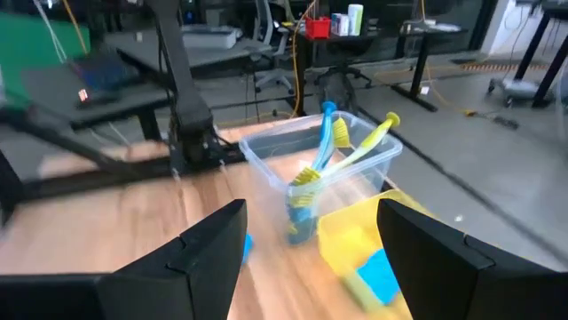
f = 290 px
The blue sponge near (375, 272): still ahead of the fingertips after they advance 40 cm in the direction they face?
No.

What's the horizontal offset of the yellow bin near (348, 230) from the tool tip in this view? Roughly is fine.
Right: 10 cm.

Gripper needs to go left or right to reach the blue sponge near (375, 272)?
Right.

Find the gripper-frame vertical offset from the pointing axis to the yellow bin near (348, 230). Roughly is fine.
Down: 25 cm.

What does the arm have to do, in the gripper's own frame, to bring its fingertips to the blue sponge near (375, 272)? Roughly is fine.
Right: 12 cm, down: 26 cm, forward: 26 cm.

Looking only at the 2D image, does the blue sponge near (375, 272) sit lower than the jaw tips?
Yes.

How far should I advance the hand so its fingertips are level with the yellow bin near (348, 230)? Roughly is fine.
35 cm.

